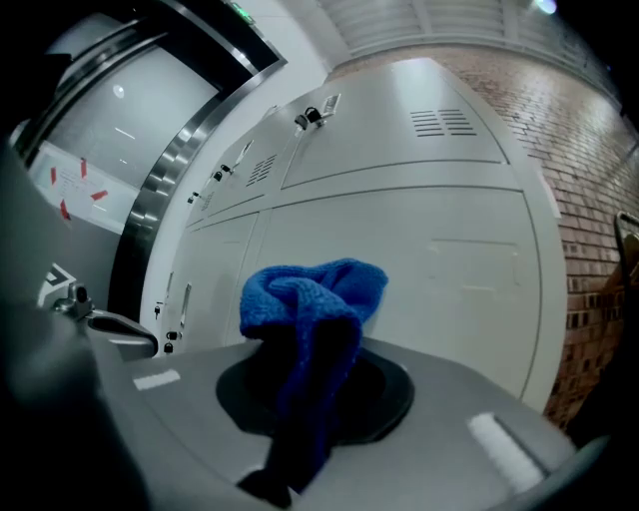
Between the door located at (450, 250) and the spot at (197, 310), the greater distance from the camera belongs to the spot at (197, 310).
Measured from the camera, the closer of the spot at (318, 209) and the spot at (277, 286) is the spot at (277, 286).
The camera sees the spot at (384, 322) at a depth of 3.6 inches.
The spot at (195, 306) has a depth from the camera of 9.6 inches.
From the lens, the spot at (201, 348) is about 7.7 inches away.
Seen from the camera, the spot at (392, 265) lies at a depth of 4.0 inches.
